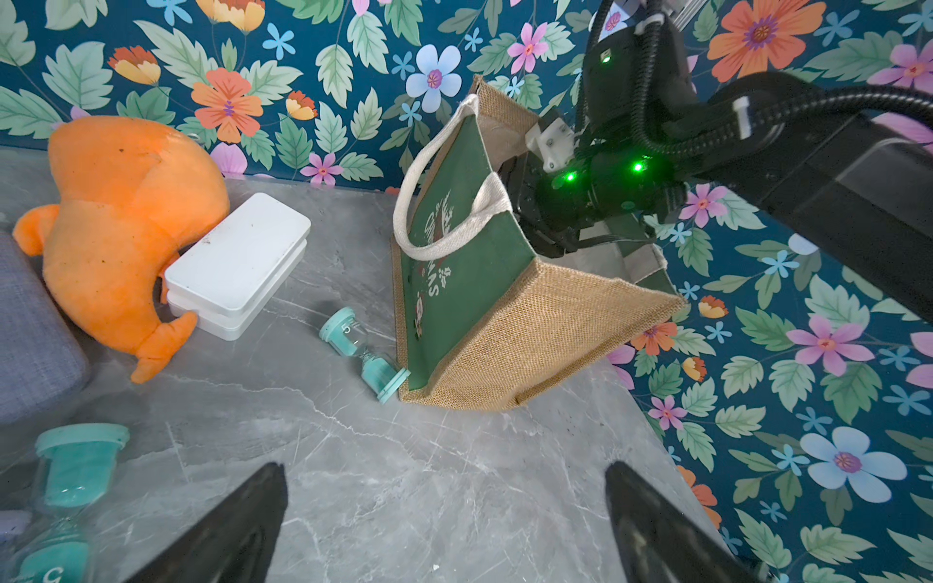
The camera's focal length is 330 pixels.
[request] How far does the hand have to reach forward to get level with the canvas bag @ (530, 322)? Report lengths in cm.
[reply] 17.6 centimetres
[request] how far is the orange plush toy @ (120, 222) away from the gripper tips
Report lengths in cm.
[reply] 33.2 centimetres
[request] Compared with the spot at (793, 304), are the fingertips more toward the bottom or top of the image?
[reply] bottom
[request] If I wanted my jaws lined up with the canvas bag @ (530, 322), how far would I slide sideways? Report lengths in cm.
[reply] right 6.8 centimetres
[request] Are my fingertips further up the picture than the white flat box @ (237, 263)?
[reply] no
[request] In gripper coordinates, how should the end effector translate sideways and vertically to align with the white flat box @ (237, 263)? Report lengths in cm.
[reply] left 19.9 centimetres; down 2.7 centimetres
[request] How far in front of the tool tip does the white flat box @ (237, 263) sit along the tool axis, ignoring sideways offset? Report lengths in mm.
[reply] 222 millimetres
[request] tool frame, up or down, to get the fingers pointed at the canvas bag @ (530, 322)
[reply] down
